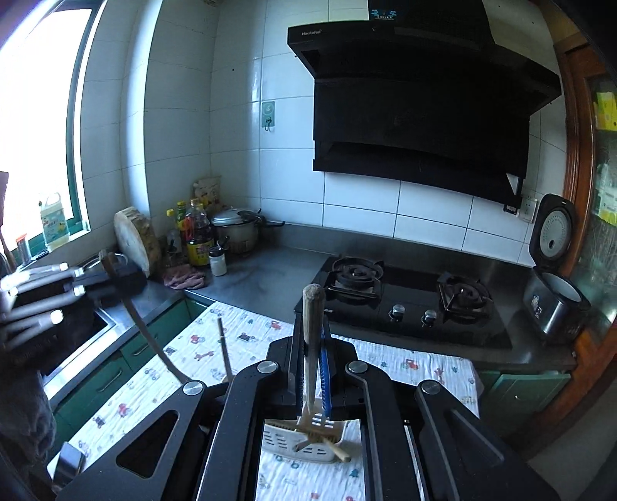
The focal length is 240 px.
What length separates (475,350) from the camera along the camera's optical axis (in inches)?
21.36

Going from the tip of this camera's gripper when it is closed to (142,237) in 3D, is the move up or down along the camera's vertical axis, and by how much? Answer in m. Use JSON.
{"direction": "up", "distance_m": 0.127}

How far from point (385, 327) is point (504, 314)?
1.726 feet

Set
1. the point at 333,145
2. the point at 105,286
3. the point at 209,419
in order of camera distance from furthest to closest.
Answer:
the point at 333,145
the point at 105,286
the point at 209,419

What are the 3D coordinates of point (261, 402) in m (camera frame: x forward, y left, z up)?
(0.068, 0.015, -0.046)

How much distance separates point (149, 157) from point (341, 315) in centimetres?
99.8

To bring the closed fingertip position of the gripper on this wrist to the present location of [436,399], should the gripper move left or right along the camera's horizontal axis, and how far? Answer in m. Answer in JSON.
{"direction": "right", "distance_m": 0.041}

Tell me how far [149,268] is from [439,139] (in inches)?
46.86

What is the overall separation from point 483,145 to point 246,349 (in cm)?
103.5

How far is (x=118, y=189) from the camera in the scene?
869 millimetres

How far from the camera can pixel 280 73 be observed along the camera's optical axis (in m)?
0.83

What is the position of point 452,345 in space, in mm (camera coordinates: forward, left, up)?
(573, -427, -243)

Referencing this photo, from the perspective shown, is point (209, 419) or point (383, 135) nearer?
point (209, 419)

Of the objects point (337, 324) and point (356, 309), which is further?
point (356, 309)

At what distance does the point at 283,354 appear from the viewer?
0.297 ft

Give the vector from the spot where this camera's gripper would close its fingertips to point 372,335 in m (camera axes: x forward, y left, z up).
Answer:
(0.504, -0.182, -0.169)

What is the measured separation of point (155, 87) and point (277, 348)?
46.15 inches

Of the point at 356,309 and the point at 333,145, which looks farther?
the point at 333,145

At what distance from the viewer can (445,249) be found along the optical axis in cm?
90.4

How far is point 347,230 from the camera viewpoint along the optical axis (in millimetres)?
1058

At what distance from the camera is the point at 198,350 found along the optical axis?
0.54 meters

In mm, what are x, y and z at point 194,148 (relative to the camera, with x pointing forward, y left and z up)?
(1012, 578, 584)

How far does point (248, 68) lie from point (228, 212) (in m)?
0.76

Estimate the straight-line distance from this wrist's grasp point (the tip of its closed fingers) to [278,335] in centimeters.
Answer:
51.2

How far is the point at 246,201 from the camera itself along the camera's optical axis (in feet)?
3.88

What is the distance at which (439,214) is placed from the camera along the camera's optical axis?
2.876 feet

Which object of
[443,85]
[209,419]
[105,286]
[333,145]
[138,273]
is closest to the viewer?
[209,419]
